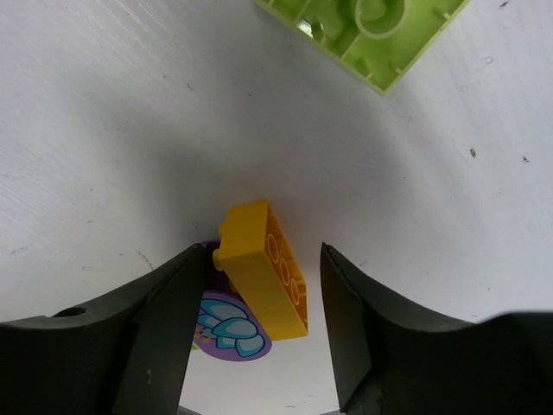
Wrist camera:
> Measure the gap from the fingertips to the orange brick at 261,269. No need to be exact. Reply in plain English.
Straight-line range from the fingertips to the orange brick at 261,269: 2cm.
> What is the distance that the fingertips are from the lime green brick at 371,35? No need to be exact. Reply in plain English.
From the fingertips, the distance to the lime green brick at 371,35 comes to 9cm.
